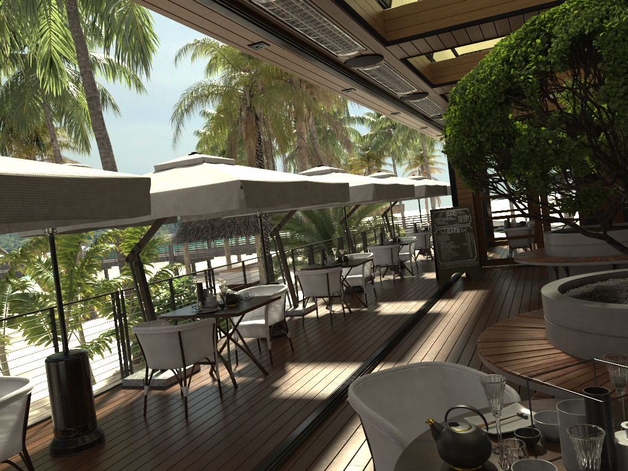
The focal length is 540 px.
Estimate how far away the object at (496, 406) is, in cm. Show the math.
Opposite edges: (480, 377), (499, 449)
Real size ~ 23.3 cm
Size in the image = sqrt((499 - 480)**2 + (449 - 377)**2) = 74 px
Depth = focal length * real size / size in the image = 540 * 23.3 / 74 = 170.0 cm
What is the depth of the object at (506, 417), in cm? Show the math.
Opposite edges: (474, 424), (528, 409)
Real size ~ 19.7 cm
Size in the image = sqrt((528 - 474)**2 + (424 - 409)**2) = 56 px
Depth = focal length * real size / size in the image = 540 * 19.7 / 56 = 190.0 cm
